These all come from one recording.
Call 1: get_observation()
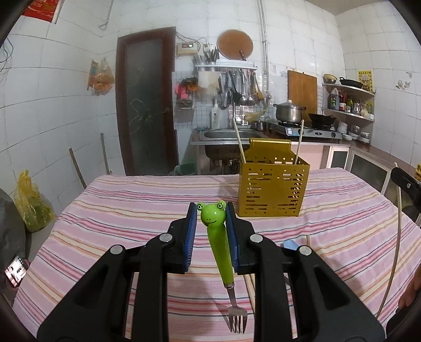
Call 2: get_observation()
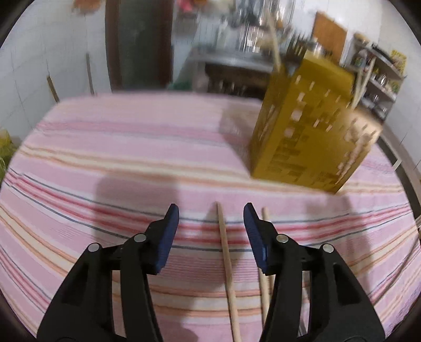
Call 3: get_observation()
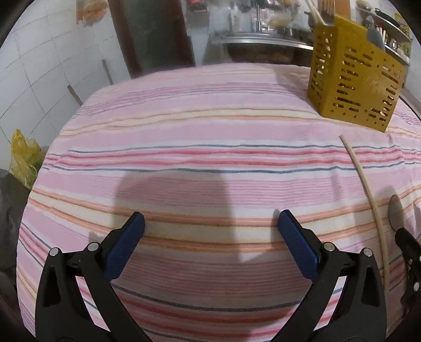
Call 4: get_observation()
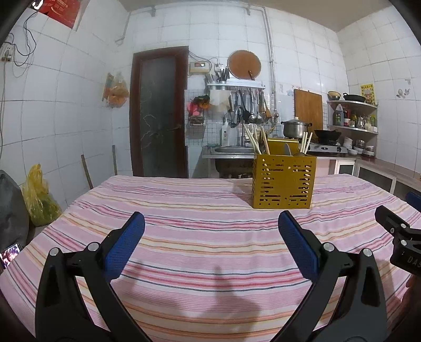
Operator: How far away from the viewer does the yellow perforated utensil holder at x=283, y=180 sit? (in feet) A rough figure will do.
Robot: 1
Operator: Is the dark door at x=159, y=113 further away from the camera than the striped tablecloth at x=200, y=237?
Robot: yes
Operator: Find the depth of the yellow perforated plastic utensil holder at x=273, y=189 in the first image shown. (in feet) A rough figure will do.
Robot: 1
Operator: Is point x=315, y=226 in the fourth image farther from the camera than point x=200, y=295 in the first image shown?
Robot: yes
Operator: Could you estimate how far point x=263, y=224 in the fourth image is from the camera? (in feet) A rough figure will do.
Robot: 1
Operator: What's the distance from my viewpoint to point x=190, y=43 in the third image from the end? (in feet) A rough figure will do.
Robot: 3
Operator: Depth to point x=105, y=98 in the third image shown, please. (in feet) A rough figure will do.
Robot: 1
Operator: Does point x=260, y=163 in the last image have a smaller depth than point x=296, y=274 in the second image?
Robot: no
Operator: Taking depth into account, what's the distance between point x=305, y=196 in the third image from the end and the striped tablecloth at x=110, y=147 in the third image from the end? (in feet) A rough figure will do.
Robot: 1
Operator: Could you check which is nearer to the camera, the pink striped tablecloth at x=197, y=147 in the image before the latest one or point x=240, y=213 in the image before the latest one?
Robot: point x=240, y=213 in the image before the latest one
